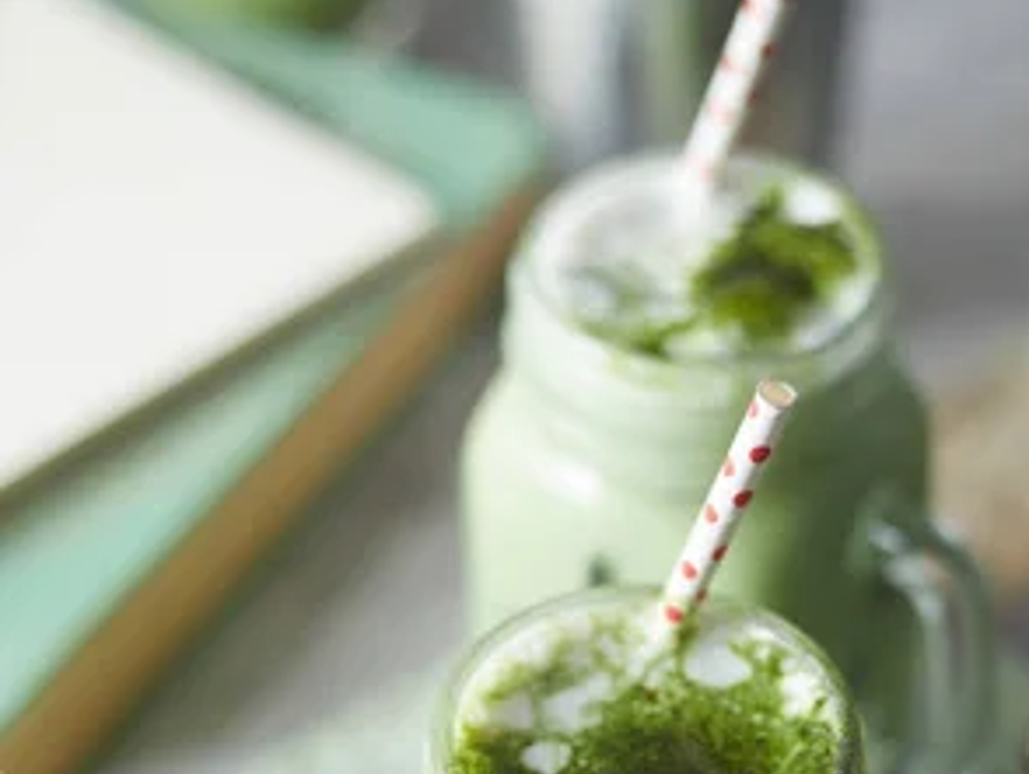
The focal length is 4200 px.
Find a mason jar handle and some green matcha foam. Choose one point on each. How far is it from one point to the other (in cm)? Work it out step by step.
Mason jar handle: at (943, 663), depth ≈ 83.5 cm
Green matcha foam: at (645, 740), depth ≈ 71.7 cm
Difference in the image plane ≈ 6.0 cm
Depth difference = 83.5 − 71.7 = 11.8 cm
Distance = √(difference in the image plane² + depth difference²) = √(6.0² + 11.8²) = 13.2 cm
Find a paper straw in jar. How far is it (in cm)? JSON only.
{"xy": [726, 502], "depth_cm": 70.7}
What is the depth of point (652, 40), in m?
0.966
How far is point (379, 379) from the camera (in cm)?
98.2
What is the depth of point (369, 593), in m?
0.952
